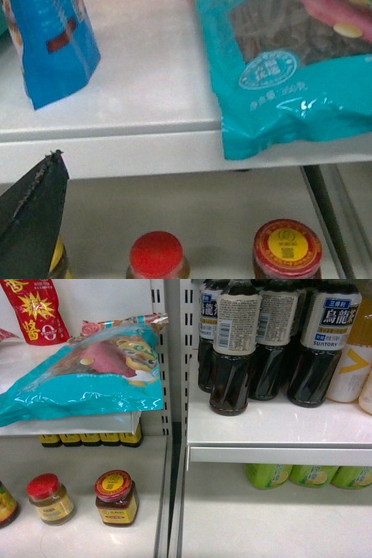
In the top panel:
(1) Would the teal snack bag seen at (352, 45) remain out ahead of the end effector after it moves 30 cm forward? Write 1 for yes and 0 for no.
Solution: 0
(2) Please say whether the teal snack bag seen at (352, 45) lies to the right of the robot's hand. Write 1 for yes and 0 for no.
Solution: 1
